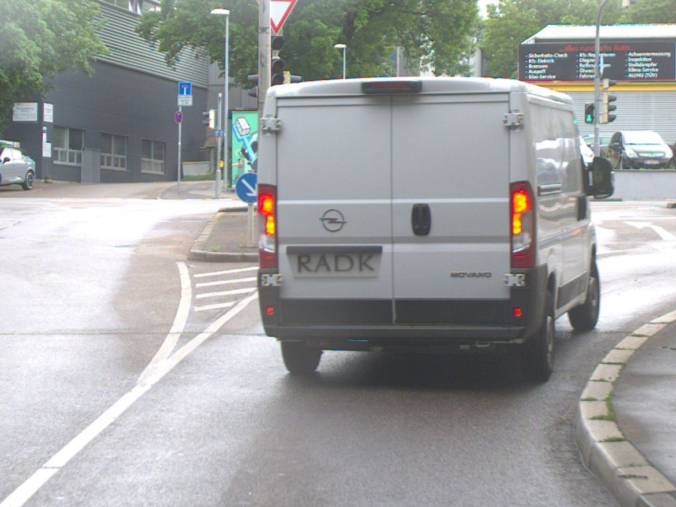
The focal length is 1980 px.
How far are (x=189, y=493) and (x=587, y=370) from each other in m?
6.19

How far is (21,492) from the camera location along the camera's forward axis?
979cm

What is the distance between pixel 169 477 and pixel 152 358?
5616 mm

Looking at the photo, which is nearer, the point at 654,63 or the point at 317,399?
the point at 317,399

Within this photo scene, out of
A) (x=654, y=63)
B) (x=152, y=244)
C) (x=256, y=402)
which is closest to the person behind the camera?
(x=256, y=402)

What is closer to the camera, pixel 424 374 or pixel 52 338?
pixel 424 374

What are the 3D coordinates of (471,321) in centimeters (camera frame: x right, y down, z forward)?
(91, 46, 1356)

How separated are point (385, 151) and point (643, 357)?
283 cm

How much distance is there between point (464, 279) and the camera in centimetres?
1361

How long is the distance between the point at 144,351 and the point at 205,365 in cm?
94

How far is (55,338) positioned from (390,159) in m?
5.18

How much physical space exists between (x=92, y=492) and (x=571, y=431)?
3760mm

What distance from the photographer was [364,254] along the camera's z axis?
45.0 ft

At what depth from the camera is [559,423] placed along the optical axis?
12.7m

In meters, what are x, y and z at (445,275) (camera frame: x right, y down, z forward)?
(0.74, 0.15, 13.63)

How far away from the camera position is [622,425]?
456 inches

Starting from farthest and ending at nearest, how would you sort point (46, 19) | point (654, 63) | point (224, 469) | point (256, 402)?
point (654, 63) → point (46, 19) → point (256, 402) → point (224, 469)

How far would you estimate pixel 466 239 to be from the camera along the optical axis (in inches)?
535

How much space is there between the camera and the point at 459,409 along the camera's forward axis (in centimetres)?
1344

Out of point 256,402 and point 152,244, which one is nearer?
point 256,402

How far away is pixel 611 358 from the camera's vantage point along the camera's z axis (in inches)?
643

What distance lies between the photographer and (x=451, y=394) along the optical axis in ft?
45.3

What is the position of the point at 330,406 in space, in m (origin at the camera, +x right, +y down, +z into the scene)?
(-0.05, 1.03, 13.47)
